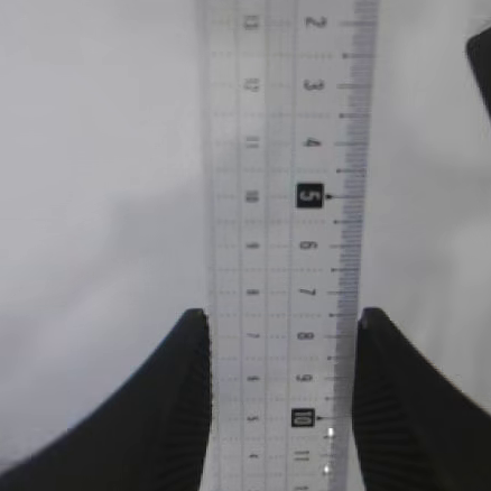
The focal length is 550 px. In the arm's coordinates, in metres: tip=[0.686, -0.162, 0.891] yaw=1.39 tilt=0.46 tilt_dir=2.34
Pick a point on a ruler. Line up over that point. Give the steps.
Ruler: pixel (288, 26)
Spot straight below the gripper: (204, 260)
Error right in the image ≈ -0.003 m
Error up in the image ≈ 0.060 m
Image right, in the arm's axes = (cos(yaw), sin(yaw)) = (cos(1.39), sin(1.39)) = (0.180, 0.984)
Image up, in the arm's axes = (-sin(yaw), cos(yaw)) = (-0.984, 0.180)
Move = error right * image right + error up * image up = -0.003 * (0.180, 0.984) + 0.060 * (-0.984, 0.180) = (-0.060, 0.008) m
New position = tip + move = (0.686, -0.162) + (-0.060, 0.008) = (0.626, -0.154) m
Length of the move = sqrt((-0.060)^2 + 0.008^2) = 0.061 m
Lined up before the move (within 0.02 m)? 0.061 >= 0.02, so no
